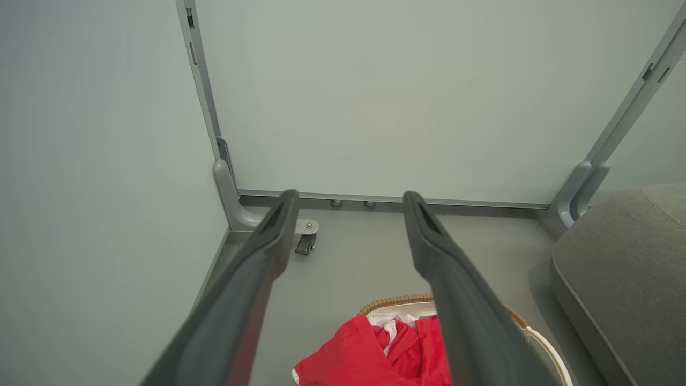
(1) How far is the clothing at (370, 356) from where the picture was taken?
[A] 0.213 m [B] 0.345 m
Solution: B
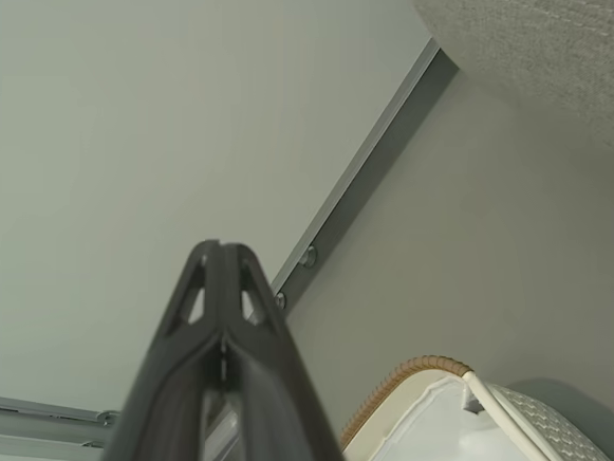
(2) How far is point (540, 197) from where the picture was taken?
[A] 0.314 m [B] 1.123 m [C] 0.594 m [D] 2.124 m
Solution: C
